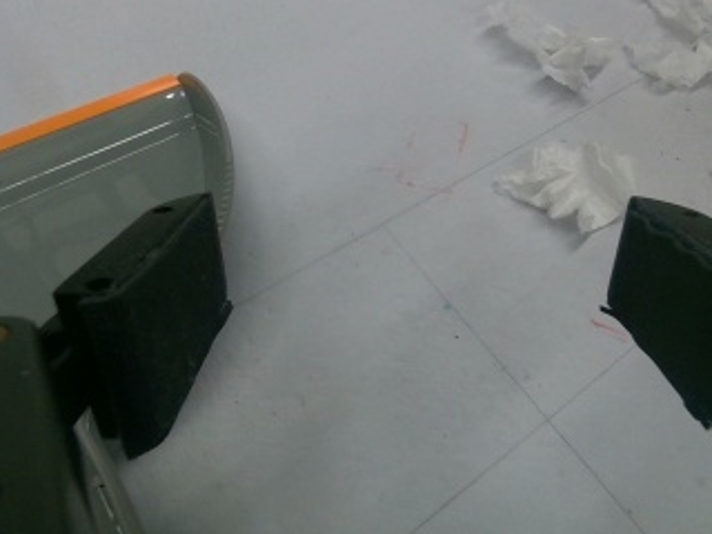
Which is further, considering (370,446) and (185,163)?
(185,163)

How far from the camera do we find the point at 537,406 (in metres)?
0.151

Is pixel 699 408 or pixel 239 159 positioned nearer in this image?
pixel 699 408

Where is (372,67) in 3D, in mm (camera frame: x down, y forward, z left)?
(-98, 238, -8)

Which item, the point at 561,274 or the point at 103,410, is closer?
the point at 103,410

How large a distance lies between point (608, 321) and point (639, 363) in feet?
0.056

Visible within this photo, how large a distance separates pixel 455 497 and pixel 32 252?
0.171 metres

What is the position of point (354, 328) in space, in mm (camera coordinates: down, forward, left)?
(21, 168, 0)

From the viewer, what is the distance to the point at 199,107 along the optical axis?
217 mm

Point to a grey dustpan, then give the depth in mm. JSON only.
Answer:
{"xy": [38, 188], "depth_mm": 200}

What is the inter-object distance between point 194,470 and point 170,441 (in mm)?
12

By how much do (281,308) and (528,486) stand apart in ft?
0.321

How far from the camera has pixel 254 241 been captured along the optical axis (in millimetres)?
187

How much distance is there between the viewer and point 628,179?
189mm

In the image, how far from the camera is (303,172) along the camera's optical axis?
0.204 m

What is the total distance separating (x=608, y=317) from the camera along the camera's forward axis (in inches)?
6.53

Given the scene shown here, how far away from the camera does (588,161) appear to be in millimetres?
197

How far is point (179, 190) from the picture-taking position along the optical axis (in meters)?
0.199
